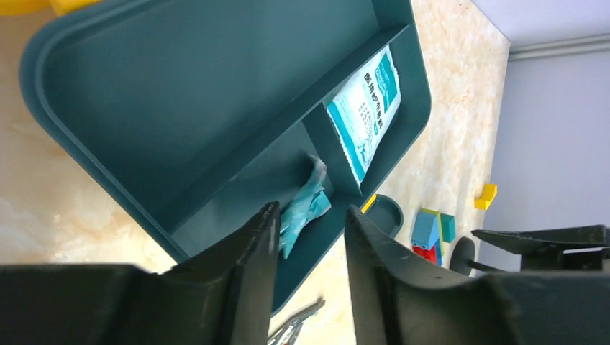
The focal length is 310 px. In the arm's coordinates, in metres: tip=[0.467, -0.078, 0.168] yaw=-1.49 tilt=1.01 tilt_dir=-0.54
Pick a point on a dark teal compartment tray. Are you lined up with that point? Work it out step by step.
Dark teal compartment tray: pixel (176, 88)
Spot straight below the gripper: (261, 200)
Error right in the picture ≈ -0.047 m
Error up in the picture ≈ 0.057 m
Picture right, in the arm's axes = (cos(yaw), sin(yaw)) = (cos(-1.49), sin(-1.49)) = (0.081, -0.997)
Picture up, in the arm's axes = (-sin(yaw), cos(yaw)) = (0.997, 0.081)
Move = error right × picture right + error up × picture up = -0.047 × (0.081, -0.997) + 0.057 × (0.997, 0.081) = (0.053, 0.051) m
New position = tip + move = (0.467, -0.078) + (0.053, 0.051) = (0.520, -0.027) m
Length of the move = √(0.053² + 0.051²) = 0.074 m
Lined up (within 0.02 m)? 0.074 ≥ 0.02, so no
